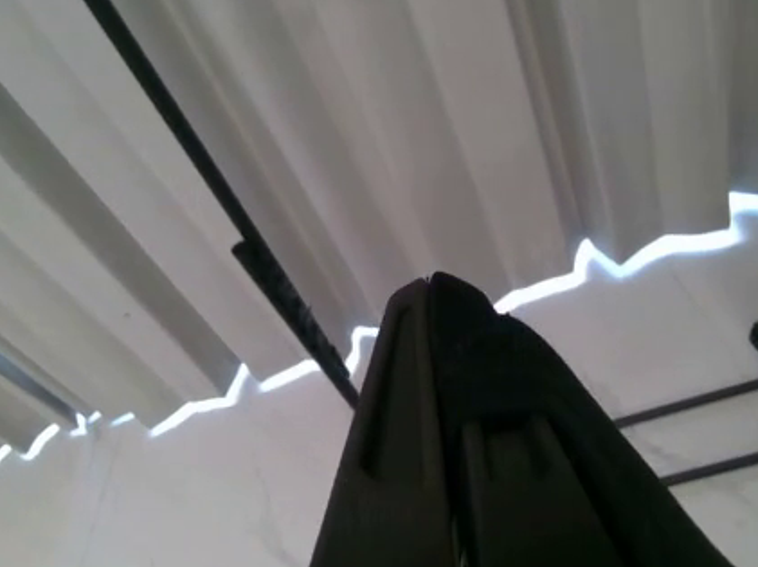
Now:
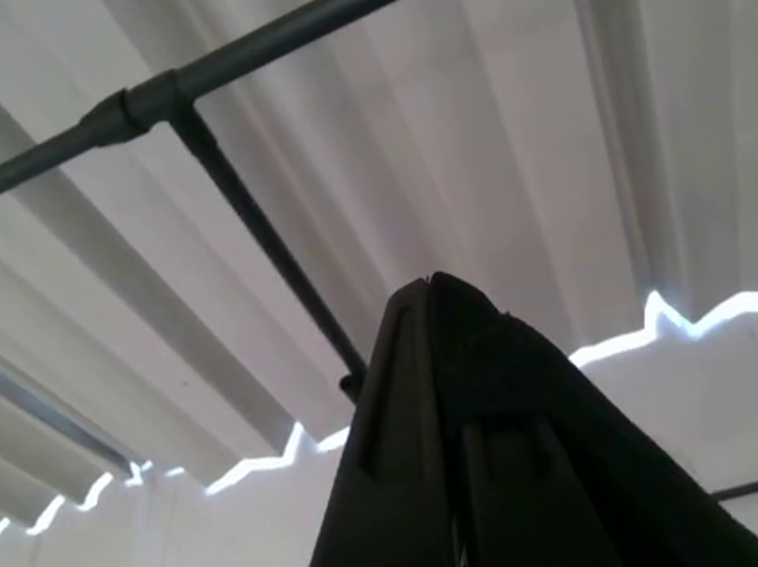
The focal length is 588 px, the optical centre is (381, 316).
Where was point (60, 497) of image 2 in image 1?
[6, 446]
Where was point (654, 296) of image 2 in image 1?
[585, 243]
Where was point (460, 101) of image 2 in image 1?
[381, 27]
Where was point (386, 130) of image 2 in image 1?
[312, 55]
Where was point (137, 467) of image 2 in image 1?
[83, 418]
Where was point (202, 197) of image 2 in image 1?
[136, 116]
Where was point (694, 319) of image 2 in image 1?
[620, 261]
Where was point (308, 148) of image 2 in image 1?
[239, 72]
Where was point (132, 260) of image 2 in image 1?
[69, 182]
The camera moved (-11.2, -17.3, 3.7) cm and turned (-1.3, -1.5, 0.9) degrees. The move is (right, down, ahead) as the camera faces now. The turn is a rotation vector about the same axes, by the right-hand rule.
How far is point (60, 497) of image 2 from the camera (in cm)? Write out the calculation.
Same point in image 1: (6, 446)
Lens distortion: small
Corrected for the turn = (6, 446) rotated by (1.3, 1.5, -0.9) degrees = (31, 436)
Parallax in y = 436 − 497 = -61 px
Pixels from centre = 436 − 316 = 120 px
Depth = (focal length × move down − pixels from centre × move ahead) / parallax = (588 × (-17.3) − 120 × 3.7) / (-61) = (-10172.4 − 444) / (-61) = -10616.4 / (-61) = 174.0 cm
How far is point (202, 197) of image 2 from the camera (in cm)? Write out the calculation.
Same point in image 1: (136, 116)
Lens distortion: small
Corrected for the turn = (136, 116) rotated by (1.3, 1.5, -0.9) degrees = (149, 107)
Parallax in y = 107 − 197 = -90 px
Pixels from centre = 107 − 316 = -209 px
Depth = (focal length × move down − pixels from centre × move ahead) / parallax = (588 × (-17.3) − (-209) × 3.7) / (-90) = (-10172.4 − (-773.3)) / (-90) = -9399.1 / (-90) = 104.4 cm
